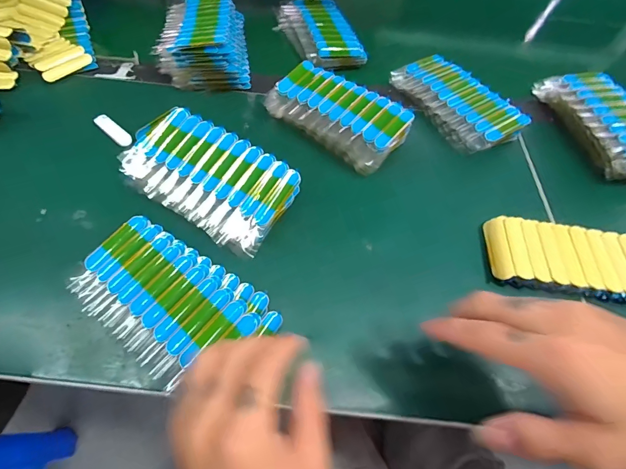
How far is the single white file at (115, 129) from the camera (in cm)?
41.7
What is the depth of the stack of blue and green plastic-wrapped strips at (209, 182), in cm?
37.2
